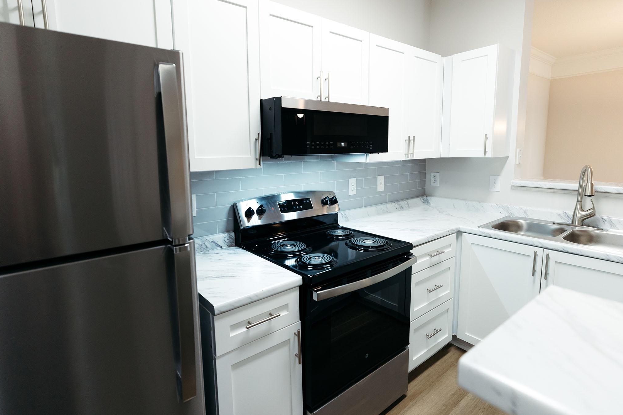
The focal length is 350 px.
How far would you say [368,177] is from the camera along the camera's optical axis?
270 cm

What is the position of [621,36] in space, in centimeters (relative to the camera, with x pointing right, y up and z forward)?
(382, 212, 430)

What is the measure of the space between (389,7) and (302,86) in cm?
152

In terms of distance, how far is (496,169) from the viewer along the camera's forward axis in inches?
110

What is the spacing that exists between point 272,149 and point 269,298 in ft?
2.30

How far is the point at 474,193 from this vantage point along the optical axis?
293 cm

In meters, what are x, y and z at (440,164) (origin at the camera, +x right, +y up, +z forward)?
(1.17, 0.40, 3.16)

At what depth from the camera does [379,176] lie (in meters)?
2.78

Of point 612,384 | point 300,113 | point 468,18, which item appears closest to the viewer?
point 612,384

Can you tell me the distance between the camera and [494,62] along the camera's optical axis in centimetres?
243

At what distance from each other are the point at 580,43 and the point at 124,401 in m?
6.10

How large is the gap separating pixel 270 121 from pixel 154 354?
42.4 inches

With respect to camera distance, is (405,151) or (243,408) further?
(405,151)

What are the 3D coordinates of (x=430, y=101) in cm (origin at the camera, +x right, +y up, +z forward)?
(89, 80, 260)

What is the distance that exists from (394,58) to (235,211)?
1440mm

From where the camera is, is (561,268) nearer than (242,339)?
No

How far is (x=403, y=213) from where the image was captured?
2840 mm

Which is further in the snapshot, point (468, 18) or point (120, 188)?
point (468, 18)

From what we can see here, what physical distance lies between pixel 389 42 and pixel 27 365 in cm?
233

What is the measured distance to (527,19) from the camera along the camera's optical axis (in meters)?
2.56

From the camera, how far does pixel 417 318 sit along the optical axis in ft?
6.97

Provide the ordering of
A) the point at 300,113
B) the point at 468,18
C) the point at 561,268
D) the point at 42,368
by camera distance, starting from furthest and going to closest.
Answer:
the point at 468,18, the point at 561,268, the point at 300,113, the point at 42,368

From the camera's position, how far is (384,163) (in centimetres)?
280
